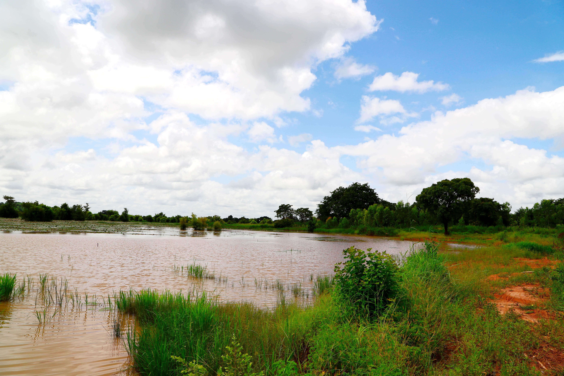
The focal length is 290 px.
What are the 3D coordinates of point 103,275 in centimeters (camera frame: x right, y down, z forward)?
(-676, 330, 1094)

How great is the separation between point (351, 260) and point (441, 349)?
189 cm

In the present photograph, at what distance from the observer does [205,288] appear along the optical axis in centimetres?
945

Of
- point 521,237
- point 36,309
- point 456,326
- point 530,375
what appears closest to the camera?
point 530,375

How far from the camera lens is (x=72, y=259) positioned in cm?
1381

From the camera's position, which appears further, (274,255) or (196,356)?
(274,255)

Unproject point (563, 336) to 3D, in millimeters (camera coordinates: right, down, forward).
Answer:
(3935, 2079, 4035)

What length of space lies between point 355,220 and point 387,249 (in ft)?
123

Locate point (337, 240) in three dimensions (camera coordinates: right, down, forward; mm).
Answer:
(7349, 6885, 38031)

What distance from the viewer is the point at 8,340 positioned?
498 centimetres

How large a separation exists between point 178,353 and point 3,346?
340 cm

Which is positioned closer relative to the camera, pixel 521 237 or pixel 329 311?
pixel 329 311

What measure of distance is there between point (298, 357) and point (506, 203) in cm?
5660

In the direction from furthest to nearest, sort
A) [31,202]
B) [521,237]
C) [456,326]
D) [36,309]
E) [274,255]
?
[31,202]
[521,237]
[274,255]
[36,309]
[456,326]

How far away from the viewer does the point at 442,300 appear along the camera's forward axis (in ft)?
18.2

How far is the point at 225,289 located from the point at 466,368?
23.7 ft

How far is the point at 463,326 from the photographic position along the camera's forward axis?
4523 millimetres

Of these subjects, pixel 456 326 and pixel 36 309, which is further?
pixel 36 309

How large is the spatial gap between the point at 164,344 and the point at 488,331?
15.0 ft

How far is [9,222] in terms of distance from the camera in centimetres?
4834

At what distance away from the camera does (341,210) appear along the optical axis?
7525 cm

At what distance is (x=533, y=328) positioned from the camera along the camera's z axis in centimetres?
444

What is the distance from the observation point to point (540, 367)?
137 inches
